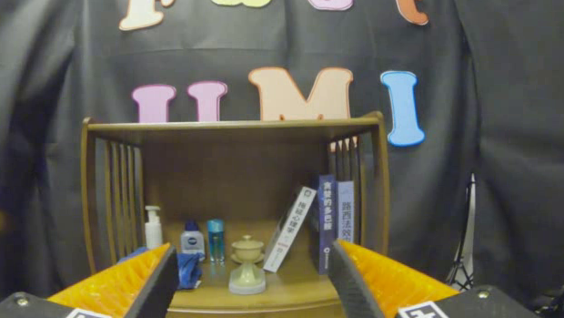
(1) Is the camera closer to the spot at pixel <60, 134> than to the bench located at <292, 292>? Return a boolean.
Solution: False
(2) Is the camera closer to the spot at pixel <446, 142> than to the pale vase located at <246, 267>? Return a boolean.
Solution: False
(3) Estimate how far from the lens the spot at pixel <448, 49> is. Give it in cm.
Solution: 107.4 cm.
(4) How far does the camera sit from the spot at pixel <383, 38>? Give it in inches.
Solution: 40.9 in.
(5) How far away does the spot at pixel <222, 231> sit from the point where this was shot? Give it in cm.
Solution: 73.8 cm.
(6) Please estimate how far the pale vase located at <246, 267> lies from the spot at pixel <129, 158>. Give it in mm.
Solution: 410 mm.
